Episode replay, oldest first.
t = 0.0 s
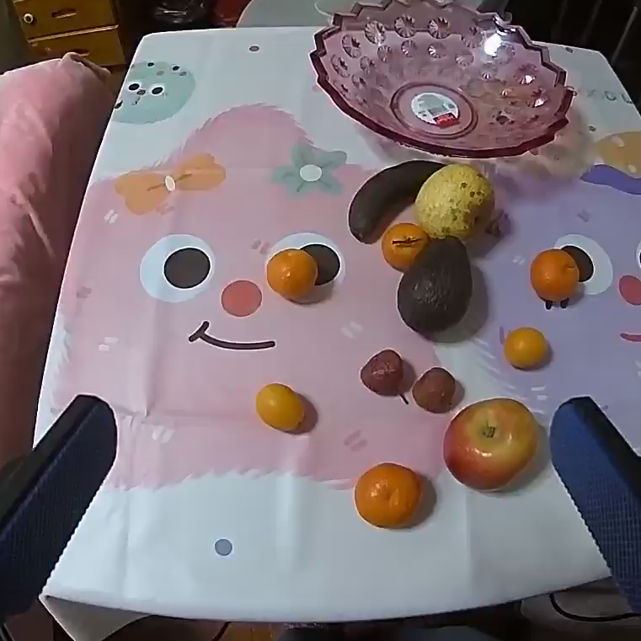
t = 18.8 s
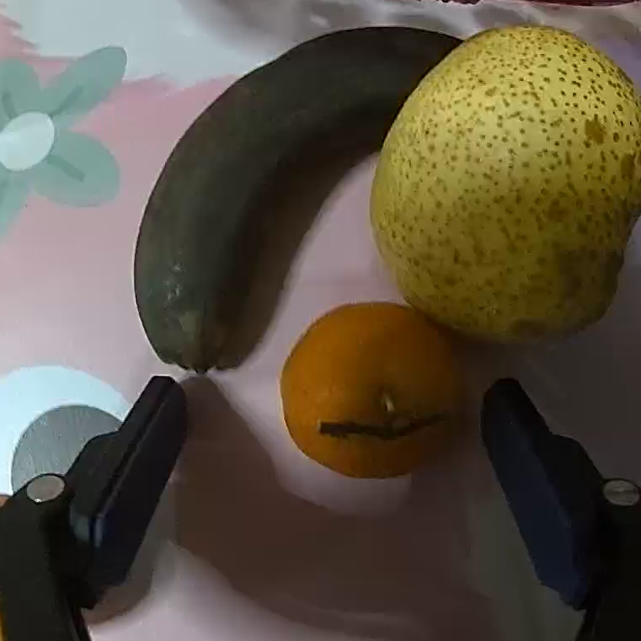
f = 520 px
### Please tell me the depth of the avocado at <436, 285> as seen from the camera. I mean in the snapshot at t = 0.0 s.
~15.0 inches

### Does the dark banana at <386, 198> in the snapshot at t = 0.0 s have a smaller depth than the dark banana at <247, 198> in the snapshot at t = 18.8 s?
no

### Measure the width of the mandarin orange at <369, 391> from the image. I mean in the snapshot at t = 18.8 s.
~1.5 inches

